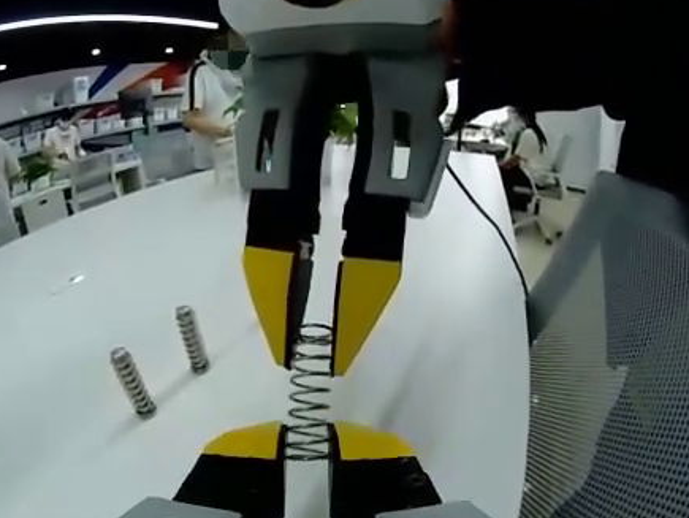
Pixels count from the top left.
If you measured straight from the surface at x=539, y=442 to the surface at x=415, y=15 with a ruler, what would you get? Answer: 26.0 cm
Could you tell me how far apart the surface at x=41, y=239 and the surface at x=544, y=254 really are? Answer: 292.7 cm
Which is closest to the camera between the surface at x=415, y=15 and the surface at x=544, y=254? Answer: the surface at x=415, y=15
